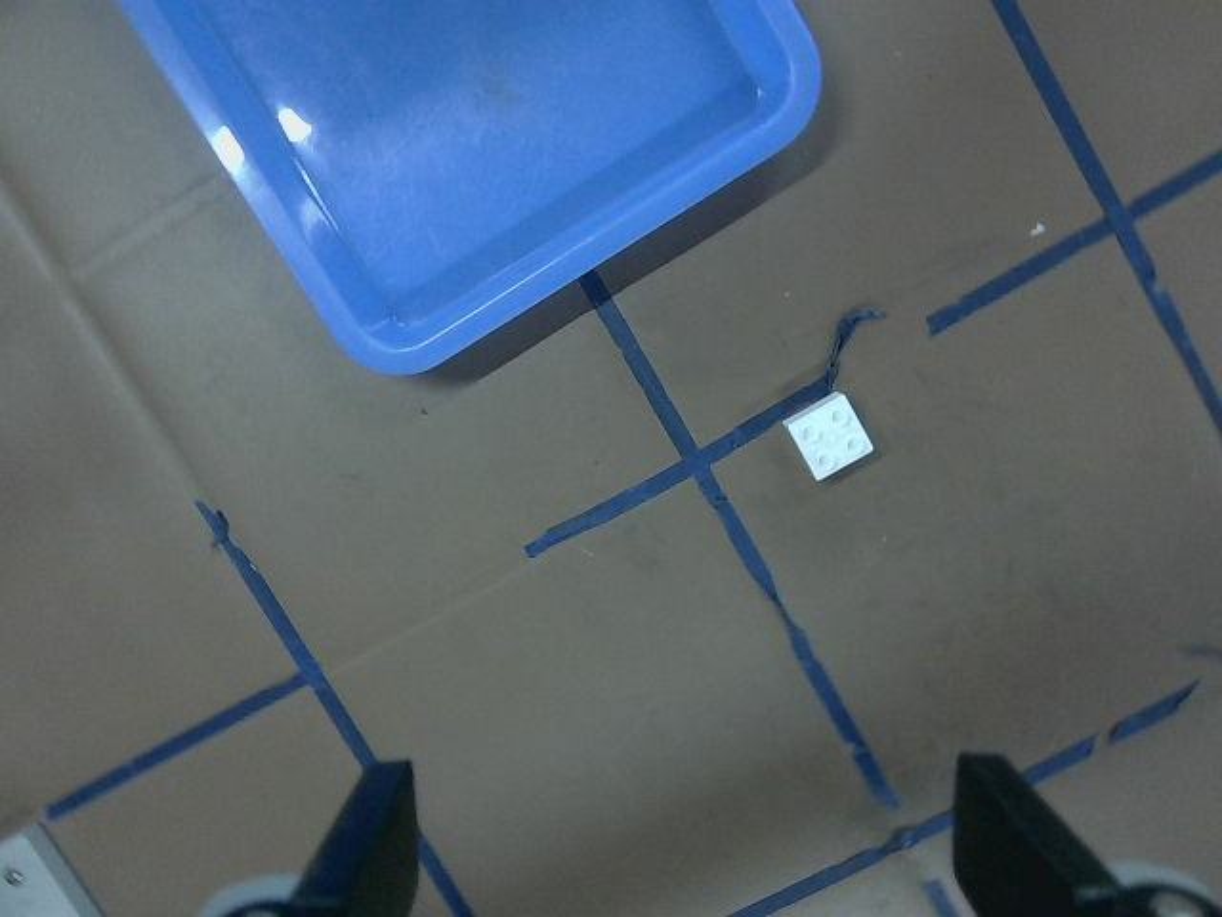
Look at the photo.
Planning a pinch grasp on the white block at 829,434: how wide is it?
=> Close to 32 mm.
